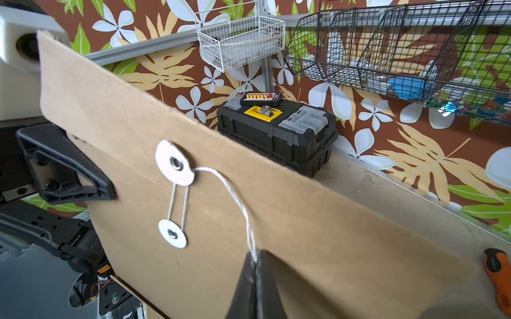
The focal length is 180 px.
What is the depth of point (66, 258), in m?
0.36
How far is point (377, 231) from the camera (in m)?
0.06
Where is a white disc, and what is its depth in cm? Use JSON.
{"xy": [173, 234], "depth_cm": 12.4}
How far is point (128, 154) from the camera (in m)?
0.11
